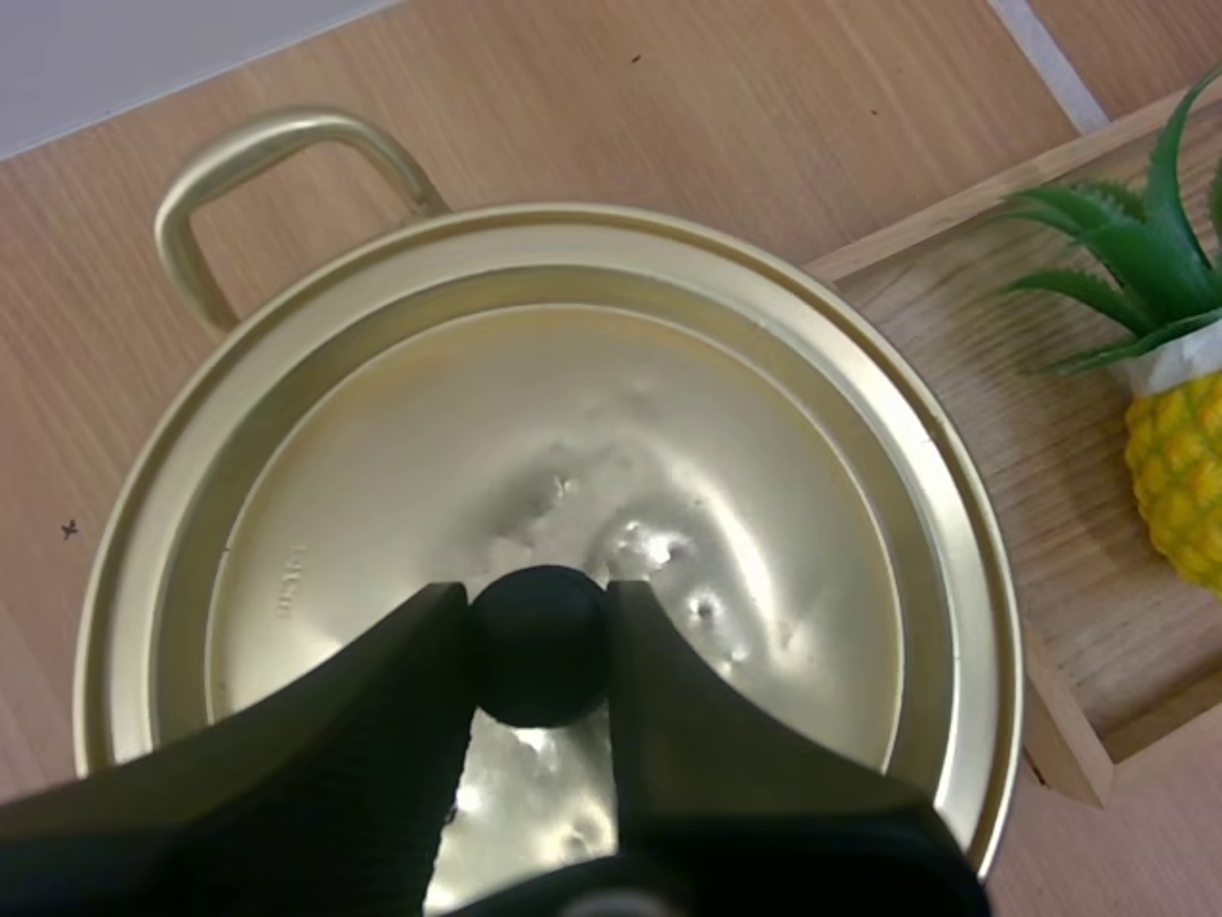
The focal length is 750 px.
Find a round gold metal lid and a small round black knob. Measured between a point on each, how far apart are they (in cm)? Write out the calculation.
Round gold metal lid: at (613, 392), depth ≈ 14.9 cm
Small round black knob: at (541, 619), depth ≈ 12.2 cm
Gap across the image ≈ 4.1 cm
Depth gap = 14.9 - 12.2 = 2.7 cm
Total distance = √(gap across the image² + depth gap²) = √(4.1² + 2.7²) = 4.9 cm
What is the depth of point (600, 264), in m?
0.149
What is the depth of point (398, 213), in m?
0.233
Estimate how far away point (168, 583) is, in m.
0.138
